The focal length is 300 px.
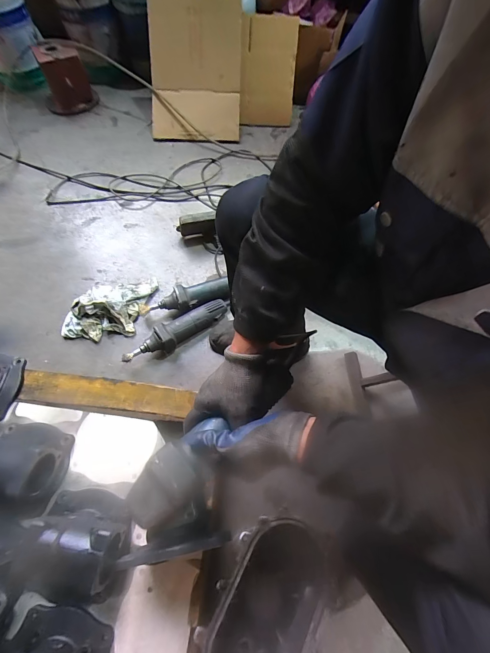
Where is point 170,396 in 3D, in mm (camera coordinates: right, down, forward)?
(-158, 149, 632)

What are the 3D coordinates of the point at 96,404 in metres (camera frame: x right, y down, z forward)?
(-0.307, 0.162, 0.618)

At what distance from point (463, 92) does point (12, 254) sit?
3.710ft

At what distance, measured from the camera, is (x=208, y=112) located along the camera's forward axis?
125.6 cm

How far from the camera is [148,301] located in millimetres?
857

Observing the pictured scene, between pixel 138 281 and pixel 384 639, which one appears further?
pixel 138 281

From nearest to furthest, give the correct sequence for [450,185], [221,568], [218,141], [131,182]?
[450,185]
[221,568]
[131,182]
[218,141]

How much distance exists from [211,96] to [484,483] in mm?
1478

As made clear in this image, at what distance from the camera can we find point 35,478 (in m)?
0.476

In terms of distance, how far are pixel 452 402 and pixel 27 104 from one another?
6.227 feet

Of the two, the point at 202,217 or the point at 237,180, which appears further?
the point at 237,180

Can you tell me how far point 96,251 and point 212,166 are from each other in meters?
0.552

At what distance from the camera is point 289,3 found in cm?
103.8

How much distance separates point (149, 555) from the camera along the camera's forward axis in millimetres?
380

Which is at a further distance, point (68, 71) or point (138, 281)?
point (68, 71)

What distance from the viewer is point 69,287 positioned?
0.875m

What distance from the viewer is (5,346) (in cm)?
76.6

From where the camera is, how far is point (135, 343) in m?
0.784

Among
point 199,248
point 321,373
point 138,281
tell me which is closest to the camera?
point 321,373

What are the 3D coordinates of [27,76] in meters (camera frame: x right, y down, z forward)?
(-0.927, -1.067, 1.266)

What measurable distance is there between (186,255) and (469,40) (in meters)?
0.848

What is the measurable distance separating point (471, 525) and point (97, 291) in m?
0.839

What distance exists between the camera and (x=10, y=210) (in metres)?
1.010
